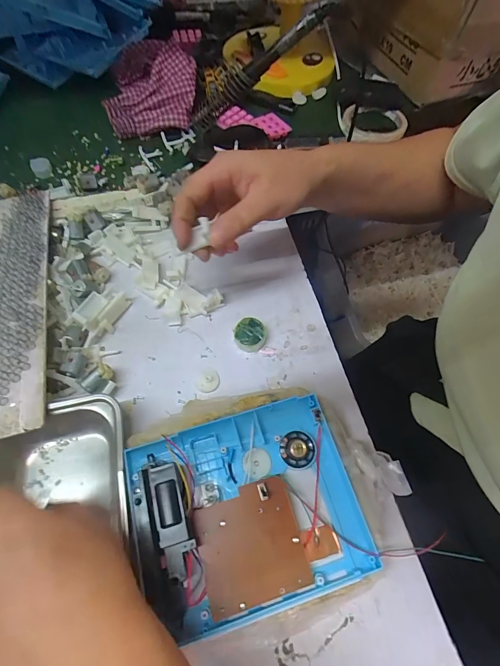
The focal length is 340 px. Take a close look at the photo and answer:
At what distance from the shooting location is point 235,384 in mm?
342

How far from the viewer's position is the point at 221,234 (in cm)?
26.8

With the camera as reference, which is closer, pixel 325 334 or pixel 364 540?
pixel 364 540

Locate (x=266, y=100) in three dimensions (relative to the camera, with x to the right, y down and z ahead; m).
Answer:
(0.026, -0.366, 0.534)

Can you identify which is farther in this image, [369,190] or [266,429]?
[369,190]

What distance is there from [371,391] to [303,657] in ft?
0.823

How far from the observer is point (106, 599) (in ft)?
0.519

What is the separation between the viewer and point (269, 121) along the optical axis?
0.508 metres

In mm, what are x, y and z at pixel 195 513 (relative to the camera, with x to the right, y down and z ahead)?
(-40, 133, 250)

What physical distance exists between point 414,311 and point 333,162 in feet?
2.619

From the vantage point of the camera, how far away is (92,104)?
1.672ft

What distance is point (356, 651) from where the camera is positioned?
0.815ft

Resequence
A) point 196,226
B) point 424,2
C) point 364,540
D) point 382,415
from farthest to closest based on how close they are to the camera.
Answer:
point 424,2
point 382,415
point 196,226
point 364,540

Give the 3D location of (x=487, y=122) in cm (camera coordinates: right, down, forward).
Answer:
(18.6, -16.5, 26.6)

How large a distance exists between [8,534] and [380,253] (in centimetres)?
102.9

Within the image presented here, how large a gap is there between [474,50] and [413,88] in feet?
0.291

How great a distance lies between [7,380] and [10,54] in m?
0.610

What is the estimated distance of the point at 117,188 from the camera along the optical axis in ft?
1.469

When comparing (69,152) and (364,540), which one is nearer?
(364,540)

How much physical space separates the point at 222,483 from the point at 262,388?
103 mm

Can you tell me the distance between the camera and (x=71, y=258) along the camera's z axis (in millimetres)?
374

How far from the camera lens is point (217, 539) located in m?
0.245

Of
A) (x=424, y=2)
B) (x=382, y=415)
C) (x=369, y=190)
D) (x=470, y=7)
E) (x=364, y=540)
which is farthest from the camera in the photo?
(x=424, y=2)
